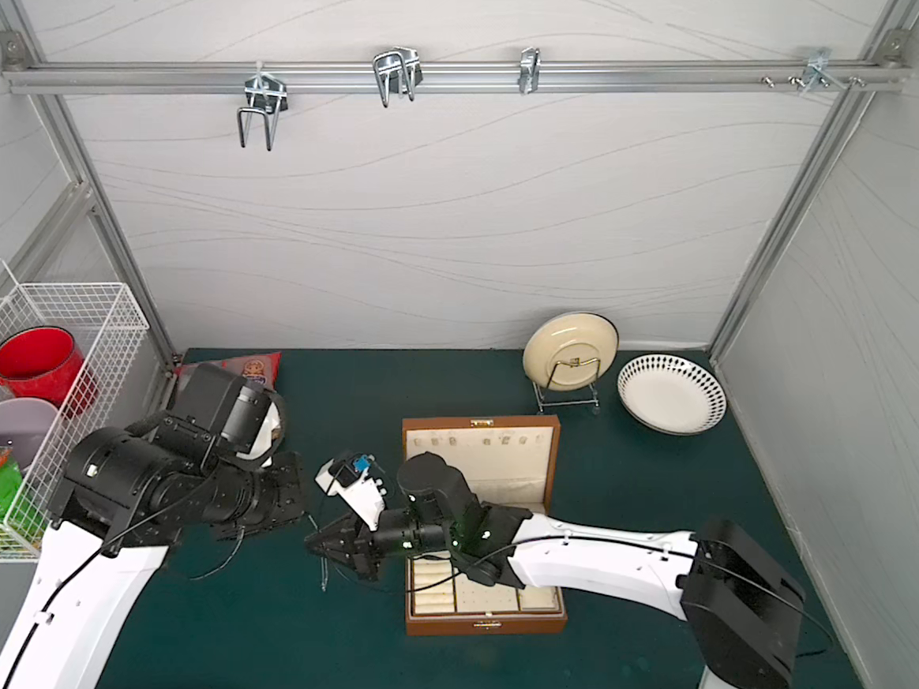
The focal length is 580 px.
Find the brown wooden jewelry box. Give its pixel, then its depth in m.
(523, 457), 0.889 m
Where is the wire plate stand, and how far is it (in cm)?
(572, 383), 108.4 cm
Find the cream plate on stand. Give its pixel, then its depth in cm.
(573, 351), 103.2 cm
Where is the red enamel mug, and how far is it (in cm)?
(45, 361), 66.4 cm
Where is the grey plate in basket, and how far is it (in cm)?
(16, 430), 63.2 cm
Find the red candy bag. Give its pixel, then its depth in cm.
(263, 368), 114.2 cm
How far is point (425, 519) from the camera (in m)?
0.64
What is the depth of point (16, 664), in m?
0.36
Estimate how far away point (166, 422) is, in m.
0.45
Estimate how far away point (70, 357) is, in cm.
67.1
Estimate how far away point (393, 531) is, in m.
0.68
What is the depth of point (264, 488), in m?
0.52
